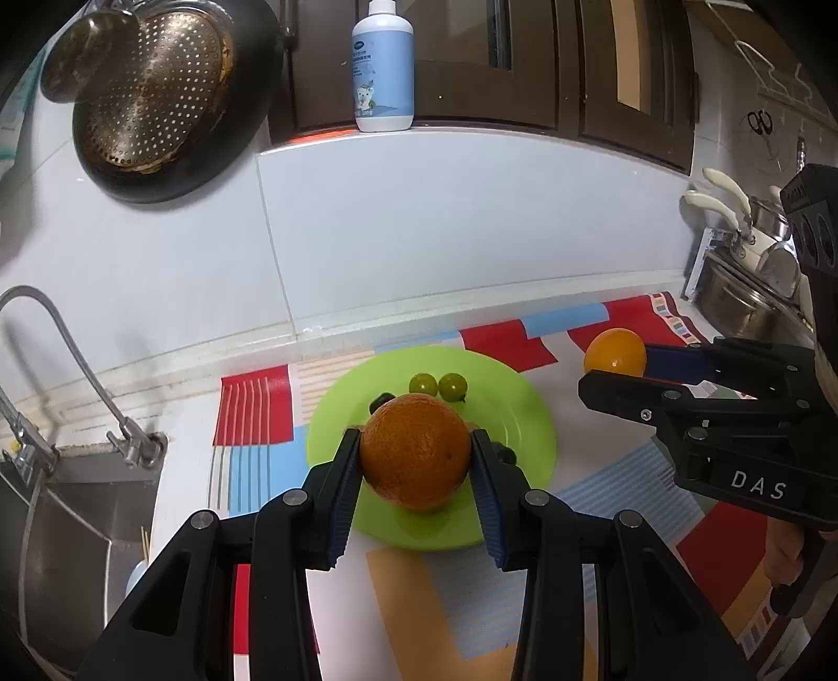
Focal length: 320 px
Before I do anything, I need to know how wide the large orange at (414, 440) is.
3.7 cm
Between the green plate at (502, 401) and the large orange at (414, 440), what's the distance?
22.6 cm
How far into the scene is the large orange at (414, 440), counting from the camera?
9.4 cm
